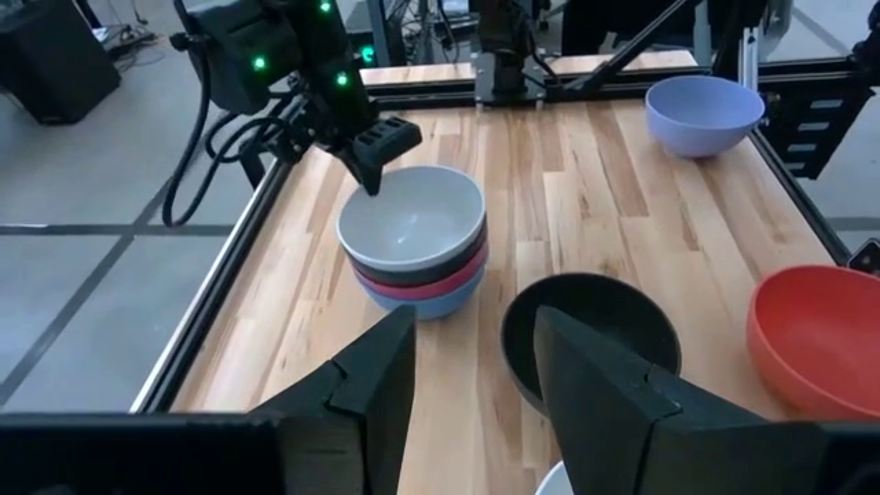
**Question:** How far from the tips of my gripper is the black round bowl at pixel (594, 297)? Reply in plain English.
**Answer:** It measures 36.7 centimetres.

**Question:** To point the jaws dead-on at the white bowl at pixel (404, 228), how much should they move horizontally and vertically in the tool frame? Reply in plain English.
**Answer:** The gripper should go 5.4 centimetres left and 9.1 centimetres down.

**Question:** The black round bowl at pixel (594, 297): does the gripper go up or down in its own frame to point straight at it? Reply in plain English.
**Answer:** Move down.

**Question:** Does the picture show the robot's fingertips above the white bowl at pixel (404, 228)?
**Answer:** No.

